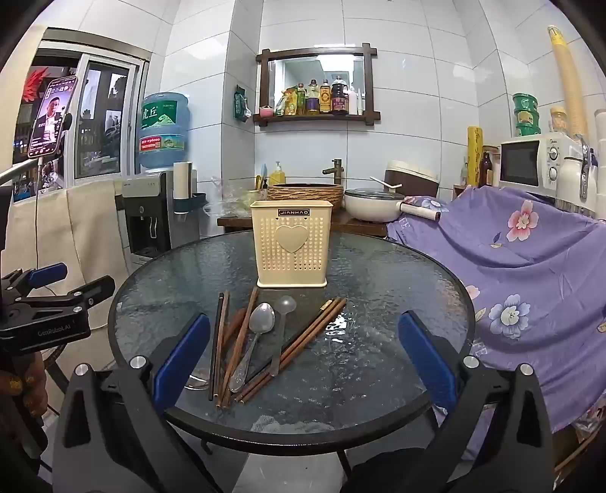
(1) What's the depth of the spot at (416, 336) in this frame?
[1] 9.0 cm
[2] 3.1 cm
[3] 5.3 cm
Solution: 1
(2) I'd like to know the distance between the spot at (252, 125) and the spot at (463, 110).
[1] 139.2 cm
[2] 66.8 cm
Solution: 1
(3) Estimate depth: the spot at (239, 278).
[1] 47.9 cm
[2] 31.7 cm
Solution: 1
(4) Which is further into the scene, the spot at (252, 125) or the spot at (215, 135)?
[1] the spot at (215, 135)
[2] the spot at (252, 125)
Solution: 2
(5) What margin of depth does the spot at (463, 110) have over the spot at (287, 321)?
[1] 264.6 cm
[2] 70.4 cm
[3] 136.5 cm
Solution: 2
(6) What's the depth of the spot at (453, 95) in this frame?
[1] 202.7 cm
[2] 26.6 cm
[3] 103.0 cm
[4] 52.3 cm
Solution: 3
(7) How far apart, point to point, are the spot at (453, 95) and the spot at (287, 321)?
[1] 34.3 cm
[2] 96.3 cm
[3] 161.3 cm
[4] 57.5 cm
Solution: 3
